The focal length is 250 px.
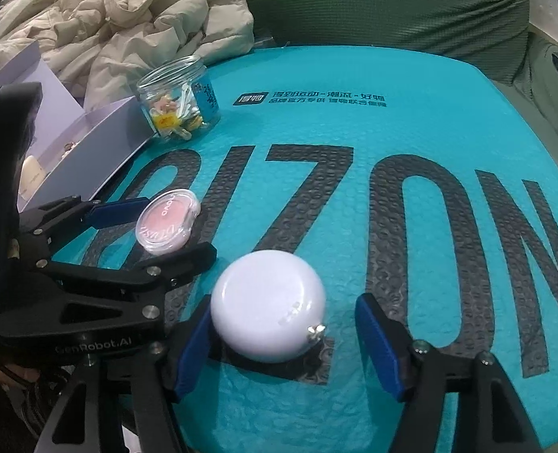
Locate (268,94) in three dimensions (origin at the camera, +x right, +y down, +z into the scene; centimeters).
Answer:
(-1.4, -16.8, 28.0)

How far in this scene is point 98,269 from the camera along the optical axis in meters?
0.086

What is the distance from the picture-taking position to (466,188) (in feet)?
0.485

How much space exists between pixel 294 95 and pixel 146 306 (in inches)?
10.76

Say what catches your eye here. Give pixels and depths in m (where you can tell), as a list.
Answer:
- white round case (268, 311): 0.090 m
- cream padded jacket (129, 16)

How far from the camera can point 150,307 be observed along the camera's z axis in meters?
0.082

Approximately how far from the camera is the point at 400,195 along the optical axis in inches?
6.05

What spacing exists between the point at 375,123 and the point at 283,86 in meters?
0.148

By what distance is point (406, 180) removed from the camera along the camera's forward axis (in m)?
0.161

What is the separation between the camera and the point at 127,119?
21.5cm

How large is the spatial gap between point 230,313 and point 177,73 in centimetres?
21.3

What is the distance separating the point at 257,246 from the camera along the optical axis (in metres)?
0.148

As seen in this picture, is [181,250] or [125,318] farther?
[181,250]

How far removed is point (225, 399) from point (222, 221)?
111 millimetres

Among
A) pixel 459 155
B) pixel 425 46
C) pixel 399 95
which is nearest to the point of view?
pixel 459 155

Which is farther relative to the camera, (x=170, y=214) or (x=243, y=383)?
(x=170, y=214)

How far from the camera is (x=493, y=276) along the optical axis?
10.5cm

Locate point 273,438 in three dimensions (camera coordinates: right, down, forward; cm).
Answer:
(-0.4, 9.5, 8.1)
